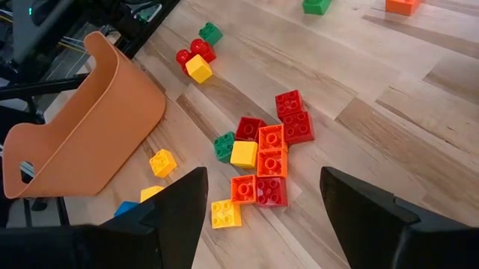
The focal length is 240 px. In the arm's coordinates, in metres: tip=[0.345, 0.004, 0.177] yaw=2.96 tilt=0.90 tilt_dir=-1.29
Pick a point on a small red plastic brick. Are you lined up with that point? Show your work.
Small red plastic brick: at (298, 125)
Going straight down, the gripper lands at: (339, 214)
Error right in the image ≈ -0.030 m
Error up in the image ≈ 0.101 m
Image right, in the arm's axes = (cos(yaw), sin(yaw)) = (cos(2.96), sin(2.96)) = (-0.984, 0.181)
Image up, in the arm's axes = (-sin(yaw), cos(yaw)) = (-0.181, -0.984)
Move = error right × image right + error up × image up = -0.030 × (-0.984, 0.181) + 0.101 × (-0.181, -0.984) = (0.011, -0.105) m
Target = tip + move = (0.345, 0.004) + (0.011, -0.105) = (0.356, -0.101) m
Distance to move = √(0.011² + (-0.105)²) = 0.106 m
Lined up (within 0.02 m)? 0.106 ≥ 0.02, so no
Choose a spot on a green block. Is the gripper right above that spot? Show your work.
Green block: at (210, 33)
Going straight down, the gripper lands at: (339, 214)
Error right in the image ≈ -0.168 m
Error up in the image ≈ 0.312 m
Image right, in the arm's axes = (cos(yaw), sin(yaw)) = (cos(2.96), sin(2.96)) = (-0.984, 0.181)
Image up, in the arm's axes = (-sin(yaw), cos(yaw)) = (-0.181, -0.984)
Move = error right × image right + error up × image up = -0.168 × (-0.984, 0.181) + 0.312 × (-0.181, -0.984) = (0.109, -0.337) m
Target = tip + move = (0.345, 0.004) + (0.109, -0.337) = (0.454, -0.333) m
Distance to move = √(0.109² + (-0.337)²) = 0.354 m
Lined up (within 0.02 m)? 0.354 ≥ 0.02, so no
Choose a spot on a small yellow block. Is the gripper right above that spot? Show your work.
Small yellow block: at (225, 209)
Going straight down, the gripper lands at: (339, 214)
Error right in the image ≈ -0.128 m
Error up in the image ≈ 0.009 m
Image right, in the arm's axes = (cos(yaw), sin(yaw)) = (cos(2.96), sin(2.96)) = (-0.984, 0.181)
Image up, in the arm's axes = (-sin(yaw), cos(yaw)) = (-0.181, -0.984)
Move = error right × image right + error up × image up = -0.128 × (-0.984, 0.181) + 0.009 × (-0.181, -0.984) = (0.124, -0.032) m
Target = tip + move = (0.345, 0.004) + (0.124, -0.032) = (0.469, -0.028) m
Distance to move = √(0.124² + (-0.032)²) = 0.128 m
Lined up (within 0.02 m)? 0.128 ≥ 0.02, so no
